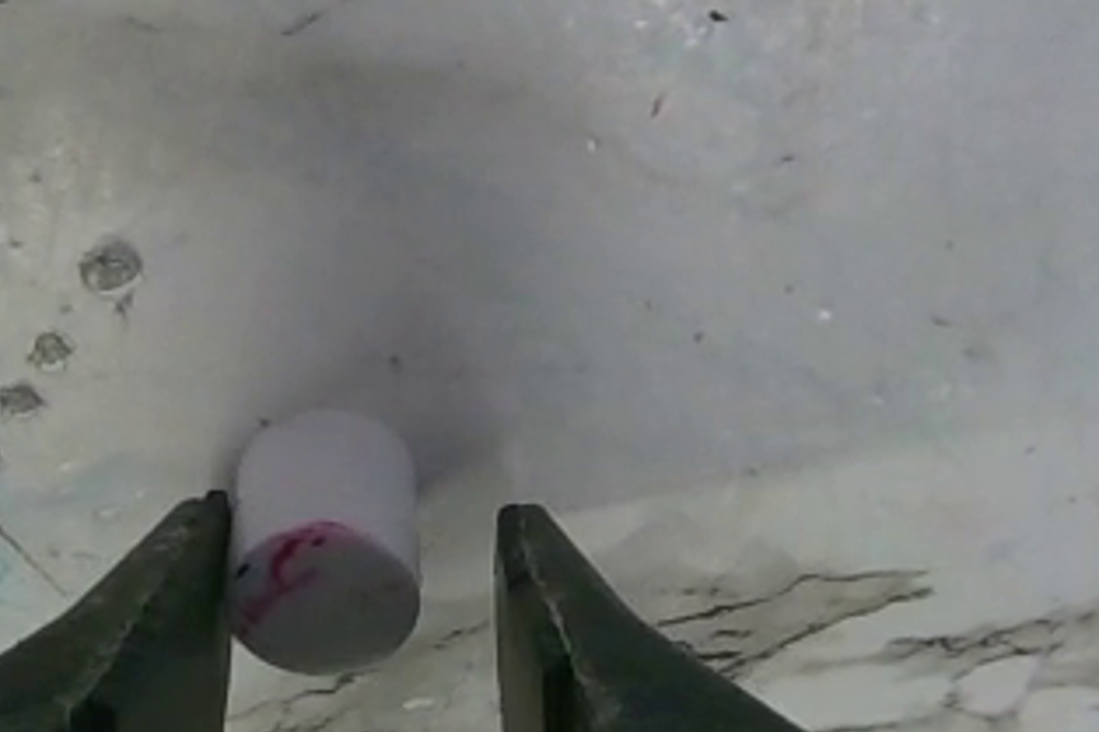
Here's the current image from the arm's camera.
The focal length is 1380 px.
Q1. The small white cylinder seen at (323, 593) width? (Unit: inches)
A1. Maybe 0.7 inches.

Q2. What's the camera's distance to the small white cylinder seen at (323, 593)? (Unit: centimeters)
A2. I'd say 13.6 centimeters.

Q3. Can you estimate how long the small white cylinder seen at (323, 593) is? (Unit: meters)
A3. Looks like 0.027 meters.

